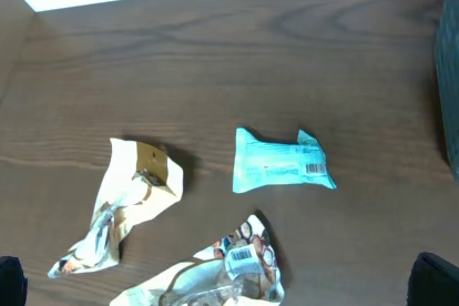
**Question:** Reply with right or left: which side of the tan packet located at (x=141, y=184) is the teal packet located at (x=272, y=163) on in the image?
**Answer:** Right

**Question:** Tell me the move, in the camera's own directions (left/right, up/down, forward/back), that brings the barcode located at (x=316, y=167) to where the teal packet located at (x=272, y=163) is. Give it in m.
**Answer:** Left 0.050 m / up 0.005 m / forward 0.015 m

